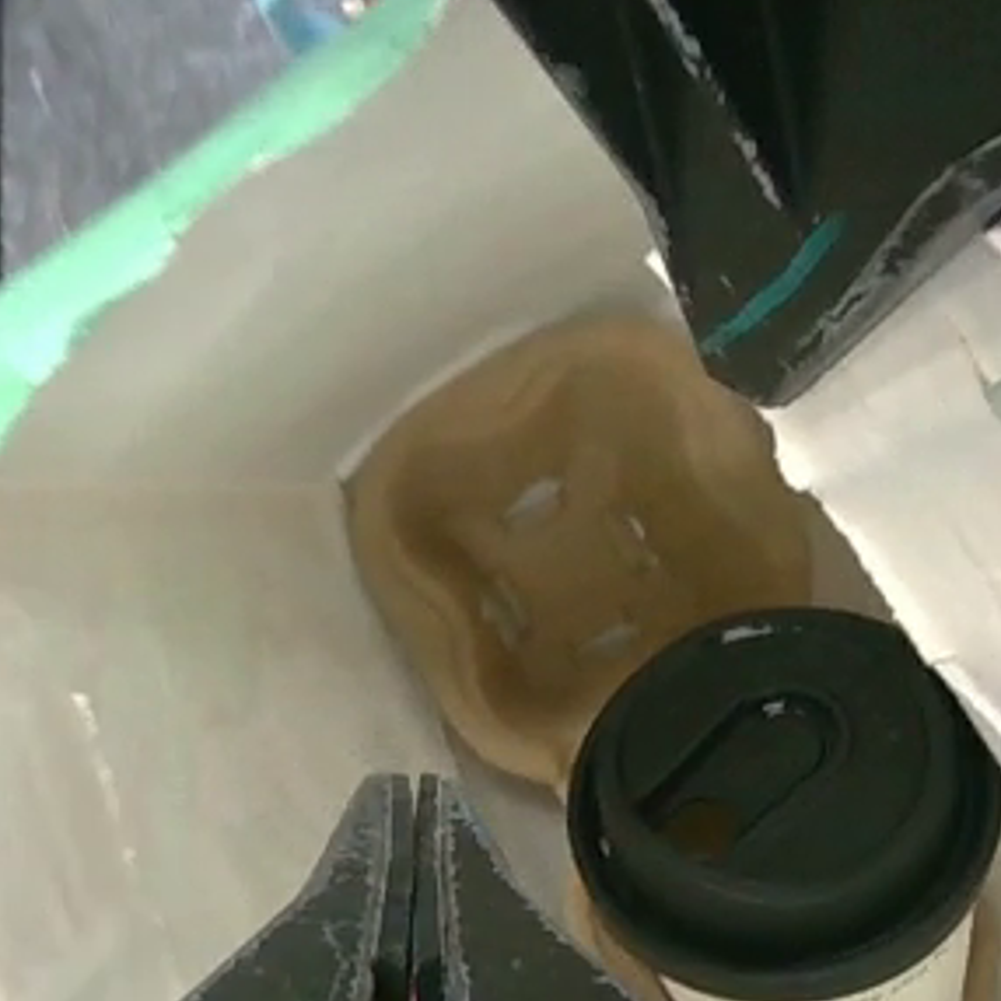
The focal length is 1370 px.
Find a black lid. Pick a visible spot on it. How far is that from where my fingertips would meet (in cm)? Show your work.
Where the fingertips would meet: pixel (416, 817), depth ≈ 14.9 cm
Black lid: pixel (785, 789), depth ≈ 27.2 cm
Forward = object depth − fingertip depth = 27.2 − 14.9 = 12.3 cm
Right of the fingertips ≈ 7.2 cm
Down from the fingertips ≈ 1.2 cm
Straight-line distance = √(forward² + right² + down²) = √(12.3² + 7.2² + 1.2²) = 14.3 cm
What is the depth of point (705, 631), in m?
0.296
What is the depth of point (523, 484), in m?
0.378
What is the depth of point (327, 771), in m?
0.283
